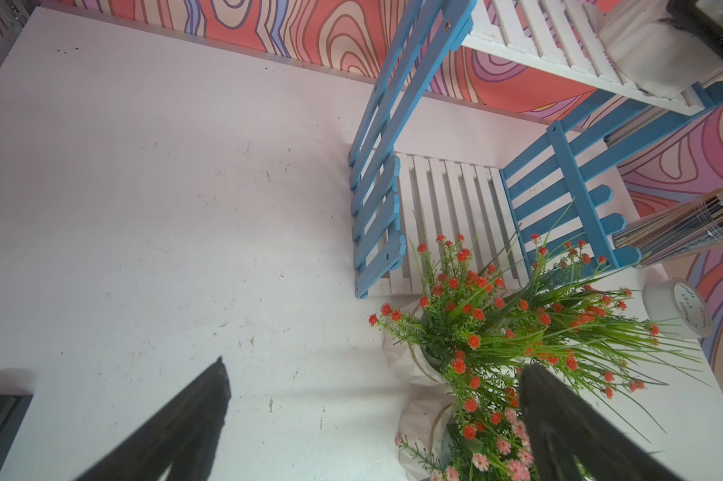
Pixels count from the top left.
> Determine the physical width of the tape roll.
113 mm
> distance camera the tape roll
515 mm
